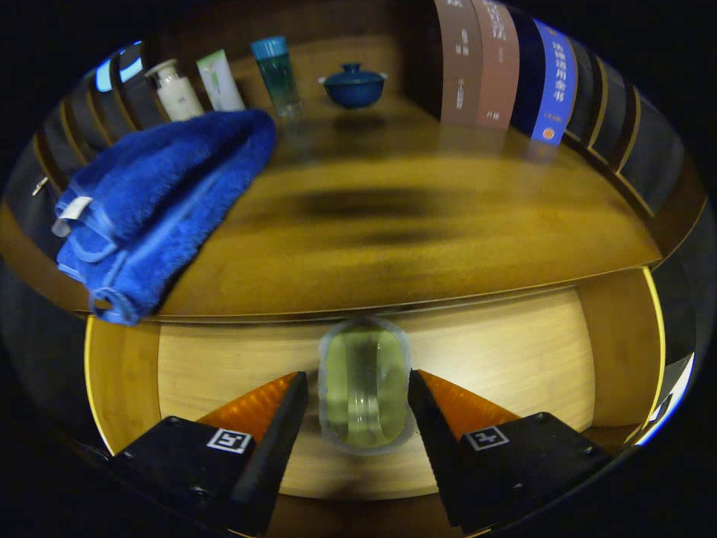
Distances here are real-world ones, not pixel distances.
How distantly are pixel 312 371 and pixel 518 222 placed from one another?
0.19m

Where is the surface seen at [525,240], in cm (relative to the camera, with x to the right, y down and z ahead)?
(8.7, -1.8, 10.9)

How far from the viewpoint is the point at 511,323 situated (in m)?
0.19

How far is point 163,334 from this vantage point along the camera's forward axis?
216mm

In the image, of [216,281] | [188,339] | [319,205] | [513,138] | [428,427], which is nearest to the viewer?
[428,427]

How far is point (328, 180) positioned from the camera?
5.77 inches

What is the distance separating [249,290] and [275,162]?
0.12 meters

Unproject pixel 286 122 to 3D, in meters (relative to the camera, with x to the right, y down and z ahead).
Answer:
(-0.077, -0.180, 0.216)

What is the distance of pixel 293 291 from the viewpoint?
0.11m

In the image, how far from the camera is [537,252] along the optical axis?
10.5 cm

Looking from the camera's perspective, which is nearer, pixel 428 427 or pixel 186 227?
pixel 428 427

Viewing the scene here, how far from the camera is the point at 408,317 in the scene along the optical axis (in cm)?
20.8

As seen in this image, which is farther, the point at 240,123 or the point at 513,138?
the point at 513,138

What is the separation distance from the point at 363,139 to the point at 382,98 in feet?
0.45

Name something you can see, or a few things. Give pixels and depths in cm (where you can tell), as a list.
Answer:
- deep blue towel [162, 198]: 9.9 cm
- pale wood drawer [514, 358]: 17.5 cm
- translucent yellow-green bottle [365, 385]
- dark blue lidded bowl [354, 83]

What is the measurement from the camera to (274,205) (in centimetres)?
13.9

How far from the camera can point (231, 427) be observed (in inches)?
2.85

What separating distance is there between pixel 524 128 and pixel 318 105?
0.23m
